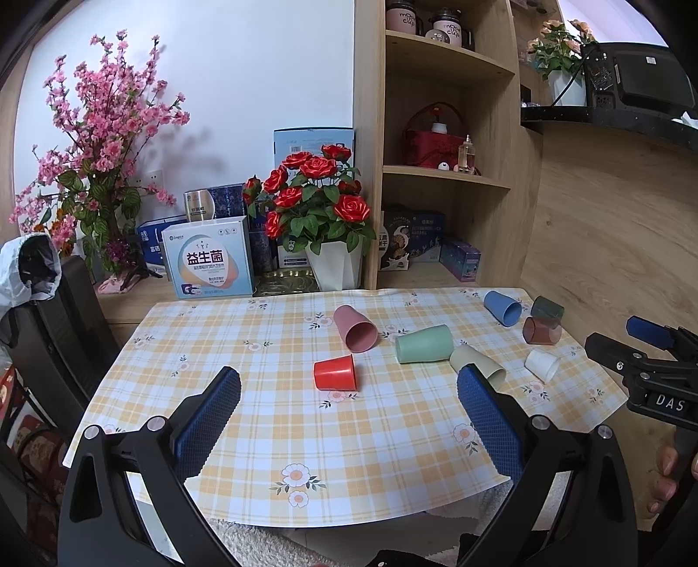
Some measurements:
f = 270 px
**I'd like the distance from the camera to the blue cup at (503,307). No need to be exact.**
61 centimetres

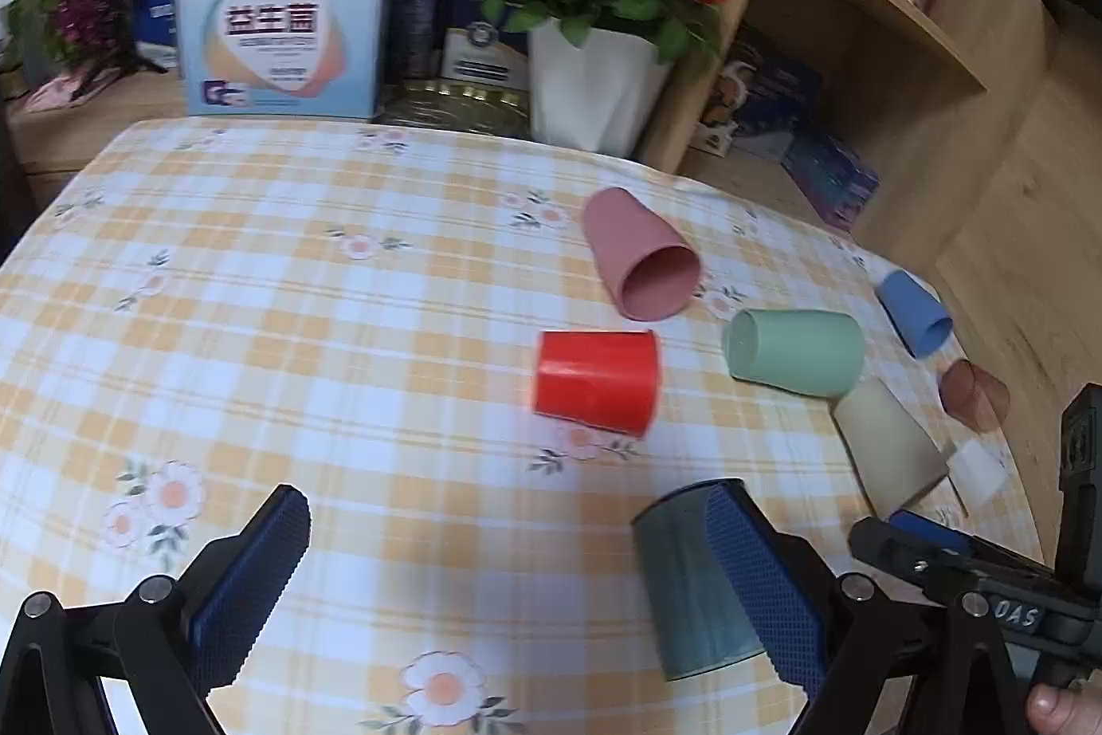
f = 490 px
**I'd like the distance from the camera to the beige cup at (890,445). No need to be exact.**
28 centimetres

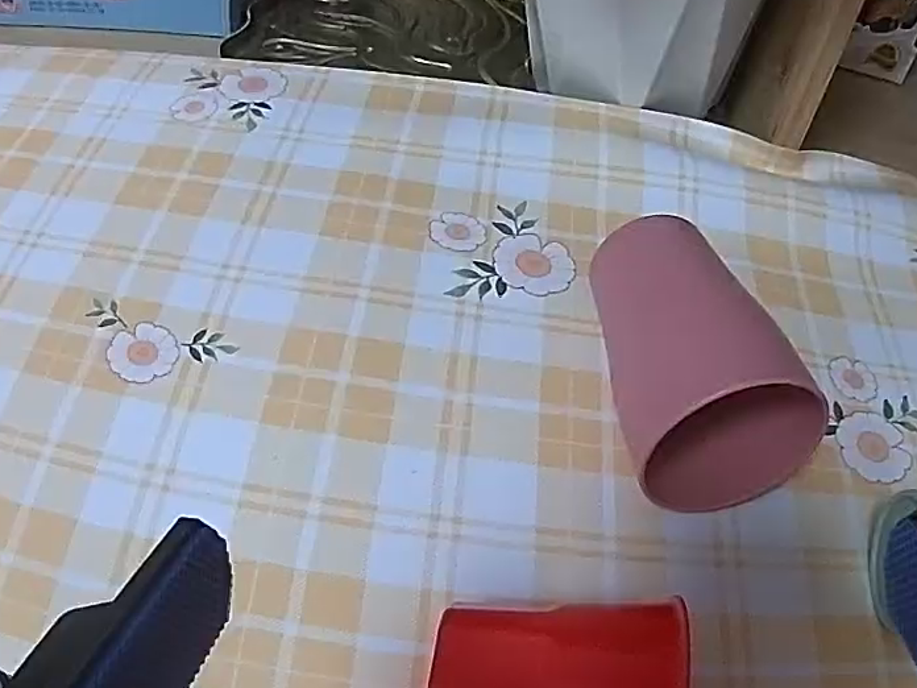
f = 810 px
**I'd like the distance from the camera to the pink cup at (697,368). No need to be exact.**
26 centimetres

